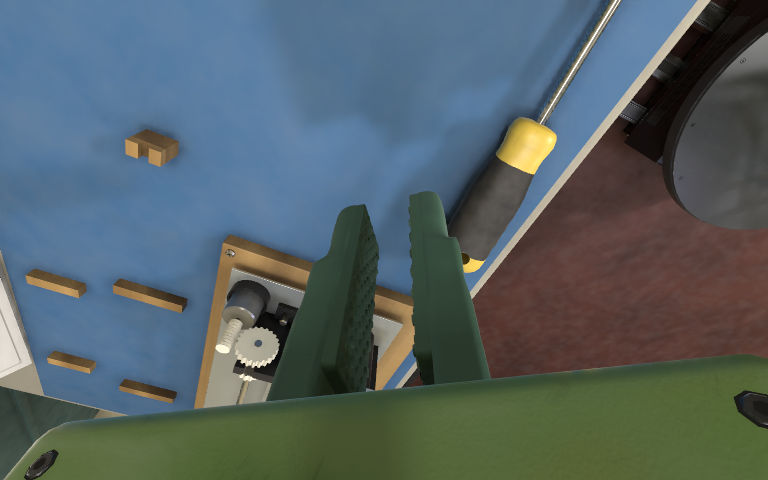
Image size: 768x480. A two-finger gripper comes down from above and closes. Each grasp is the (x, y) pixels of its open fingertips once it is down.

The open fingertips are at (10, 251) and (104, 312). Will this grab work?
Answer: No

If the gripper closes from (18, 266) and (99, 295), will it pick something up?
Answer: Yes

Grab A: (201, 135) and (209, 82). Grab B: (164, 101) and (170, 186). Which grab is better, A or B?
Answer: B

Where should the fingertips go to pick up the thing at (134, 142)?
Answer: [[134, 118], [183, 166]]

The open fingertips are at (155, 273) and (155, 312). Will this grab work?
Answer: Yes

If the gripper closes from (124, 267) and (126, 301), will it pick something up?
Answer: Yes

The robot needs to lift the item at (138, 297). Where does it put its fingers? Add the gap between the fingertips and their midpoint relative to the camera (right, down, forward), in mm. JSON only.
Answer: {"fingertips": [[137, 268], [165, 315]], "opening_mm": 56, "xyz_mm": [-199, 46, 294]}

